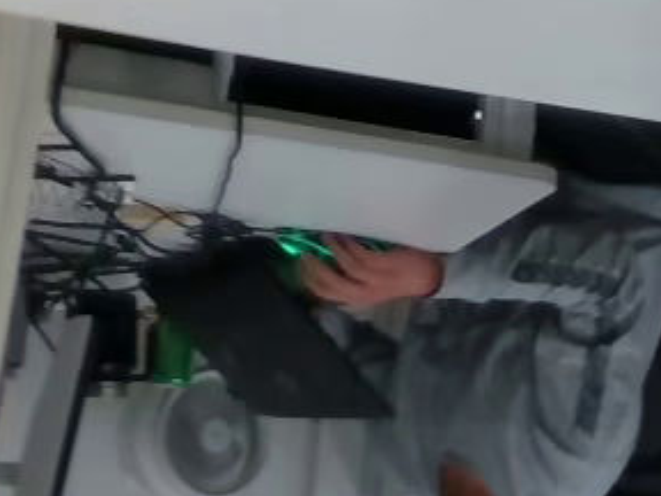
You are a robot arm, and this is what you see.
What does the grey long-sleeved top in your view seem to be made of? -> Fabric.
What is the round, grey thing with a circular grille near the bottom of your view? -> It looks like a fan.
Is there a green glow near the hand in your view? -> Yes, there is a bright green glow by the fingers.
Which of the point at (x=620, y=56) and the spot located at (x=508, y=380) is the camera farther from? -> The spot located at (x=508, y=380).
